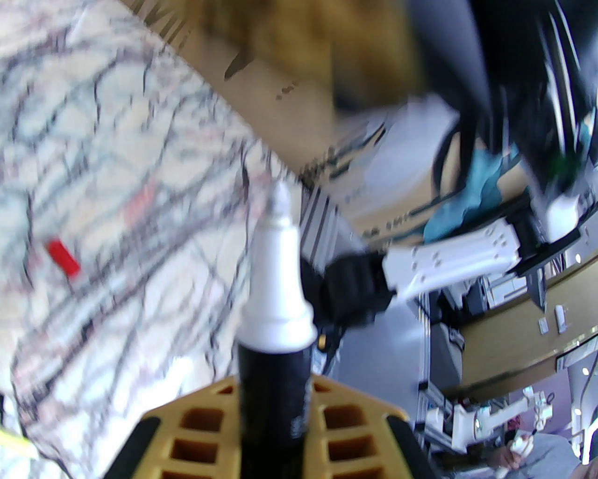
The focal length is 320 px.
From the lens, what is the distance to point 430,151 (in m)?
0.545

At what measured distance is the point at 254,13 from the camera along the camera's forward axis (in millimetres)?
469

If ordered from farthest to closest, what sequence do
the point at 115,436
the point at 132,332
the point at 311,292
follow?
1. the point at 311,292
2. the point at 132,332
3. the point at 115,436

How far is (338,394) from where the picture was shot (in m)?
0.072

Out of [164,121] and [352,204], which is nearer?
[164,121]

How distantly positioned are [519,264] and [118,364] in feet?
1.588

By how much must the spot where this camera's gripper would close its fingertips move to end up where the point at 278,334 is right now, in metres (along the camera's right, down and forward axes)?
(0.006, -0.029, -0.043)

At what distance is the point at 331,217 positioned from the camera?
2.084ft

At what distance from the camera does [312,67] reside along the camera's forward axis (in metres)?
0.514

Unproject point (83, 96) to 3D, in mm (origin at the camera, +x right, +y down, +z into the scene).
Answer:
(-245, -173, 318)

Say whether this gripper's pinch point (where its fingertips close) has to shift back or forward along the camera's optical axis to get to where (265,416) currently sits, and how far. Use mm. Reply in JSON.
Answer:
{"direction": "back", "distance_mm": 42}

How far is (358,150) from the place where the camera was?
0.590m

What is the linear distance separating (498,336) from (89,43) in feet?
11.877

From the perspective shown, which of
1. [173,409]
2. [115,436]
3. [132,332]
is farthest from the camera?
[132,332]

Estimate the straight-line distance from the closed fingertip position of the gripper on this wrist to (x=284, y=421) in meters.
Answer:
0.043

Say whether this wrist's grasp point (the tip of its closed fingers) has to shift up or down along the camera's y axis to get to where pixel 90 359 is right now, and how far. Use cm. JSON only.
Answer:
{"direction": "down", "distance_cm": 6.8}

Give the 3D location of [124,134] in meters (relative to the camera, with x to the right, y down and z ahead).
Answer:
(-0.188, -0.120, 0.349)

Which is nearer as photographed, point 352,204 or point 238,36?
point 238,36

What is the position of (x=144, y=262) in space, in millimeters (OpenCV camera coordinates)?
(-133, 34, 303)

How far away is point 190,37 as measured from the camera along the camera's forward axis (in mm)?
523

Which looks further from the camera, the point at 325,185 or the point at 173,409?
the point at 325,185

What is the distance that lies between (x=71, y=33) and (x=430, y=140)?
672 millimetres

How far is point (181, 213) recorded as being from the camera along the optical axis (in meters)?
0.367

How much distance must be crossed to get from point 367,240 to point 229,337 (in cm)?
46.5

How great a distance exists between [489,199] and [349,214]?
1.063ft

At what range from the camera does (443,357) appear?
225.0 centimetres

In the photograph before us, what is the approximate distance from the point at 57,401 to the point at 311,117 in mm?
594
